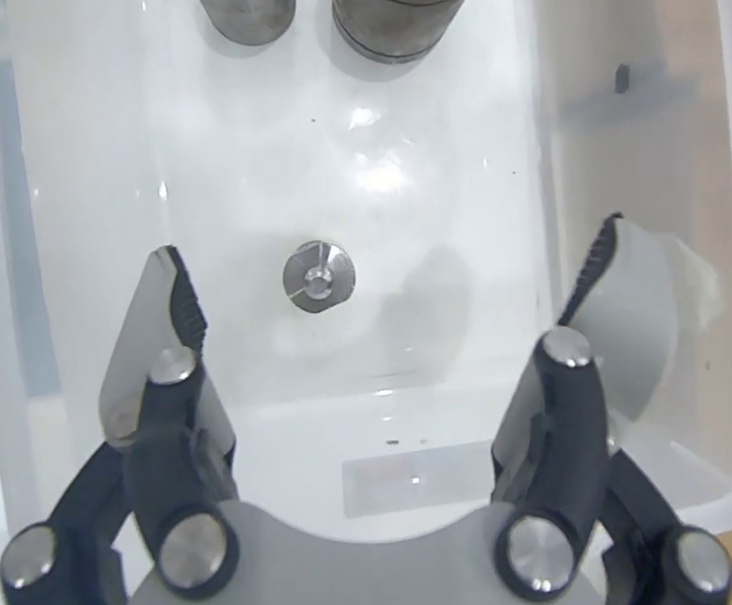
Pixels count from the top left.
Prompt: How long would a straight line from the spot at x=6, y=440 to the spot at x=722, y=136 be, in cm? No need to be exact. Return JSON.
Response: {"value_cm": 19}

Prompt: How long would a straight line from the spot at x=0, y=249 to the spot at x=217, y=529 be, in cm? No need to be exact. Return JSON.
Response: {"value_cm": 8}

Prompt: How long would a straight line from the spot at x=256, y=276 to the spot at x=409, y=154 be, in cm? No need to be exact. Return JSON.
Response: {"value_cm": 9}

Prompt: For this image, determine the depth of the spot at x=722, y=136. In cm, please. No need to be exact. Return JSON.
Response: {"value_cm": 11}

